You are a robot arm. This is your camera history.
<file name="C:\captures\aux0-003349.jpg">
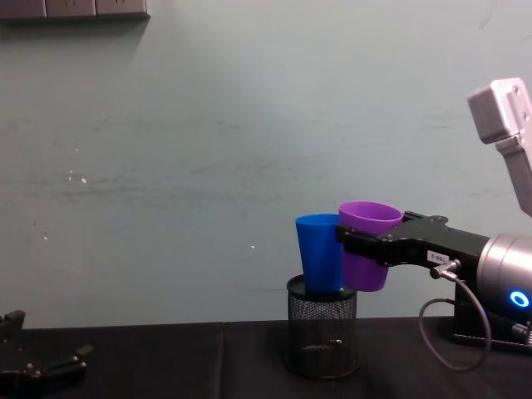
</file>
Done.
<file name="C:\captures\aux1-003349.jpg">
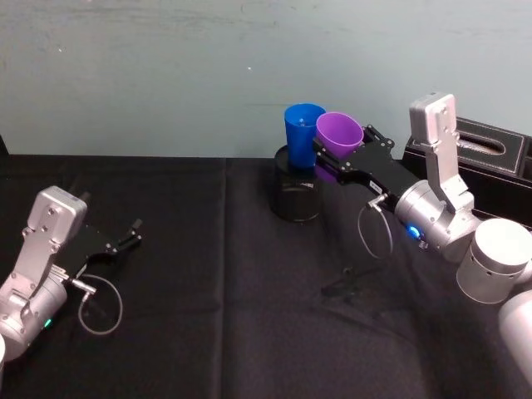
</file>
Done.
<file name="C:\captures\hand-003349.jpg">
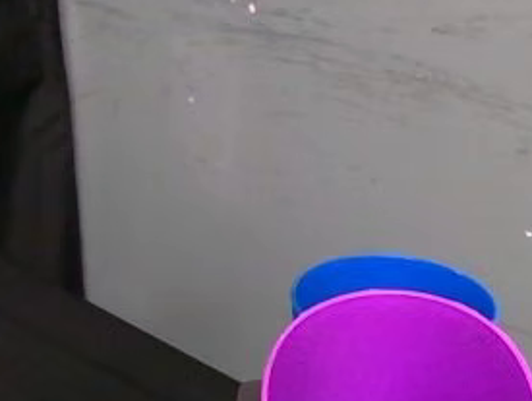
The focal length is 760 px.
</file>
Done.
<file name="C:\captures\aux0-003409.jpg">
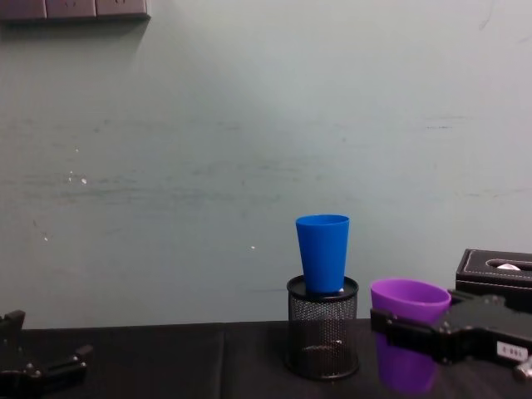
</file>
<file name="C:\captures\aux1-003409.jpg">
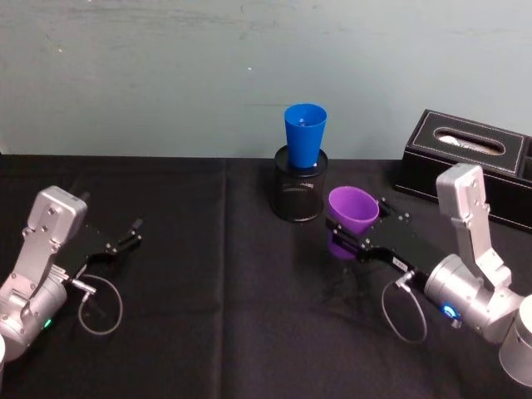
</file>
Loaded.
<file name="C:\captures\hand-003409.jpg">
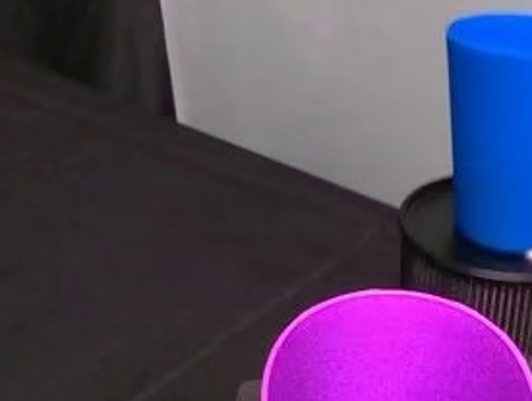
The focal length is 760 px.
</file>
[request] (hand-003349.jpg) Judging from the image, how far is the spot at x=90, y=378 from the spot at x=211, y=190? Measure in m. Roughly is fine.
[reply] About 0.41 m.
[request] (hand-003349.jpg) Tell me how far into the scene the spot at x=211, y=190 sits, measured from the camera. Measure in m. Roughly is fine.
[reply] About 0.88 m.
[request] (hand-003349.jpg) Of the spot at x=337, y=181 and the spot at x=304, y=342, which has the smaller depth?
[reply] The spot at x=304, y=342.
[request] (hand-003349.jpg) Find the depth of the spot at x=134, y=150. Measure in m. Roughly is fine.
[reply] About 0.96 m.
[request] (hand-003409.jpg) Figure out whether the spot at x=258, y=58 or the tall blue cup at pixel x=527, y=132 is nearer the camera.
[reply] The tall blue cup at pixel x=527, y=132.
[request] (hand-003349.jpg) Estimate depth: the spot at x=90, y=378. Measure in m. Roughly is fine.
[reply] About 0.49 m.
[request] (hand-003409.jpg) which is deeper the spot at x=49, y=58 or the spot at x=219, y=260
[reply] The spot at x=49, y=58.
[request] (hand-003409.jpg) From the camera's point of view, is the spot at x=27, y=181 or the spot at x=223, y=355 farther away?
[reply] The spot at x=27, y=181.
